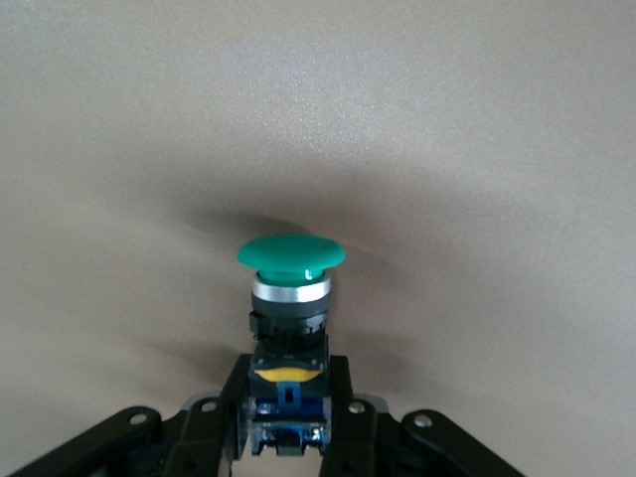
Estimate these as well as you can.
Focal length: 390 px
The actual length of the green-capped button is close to 37mm.
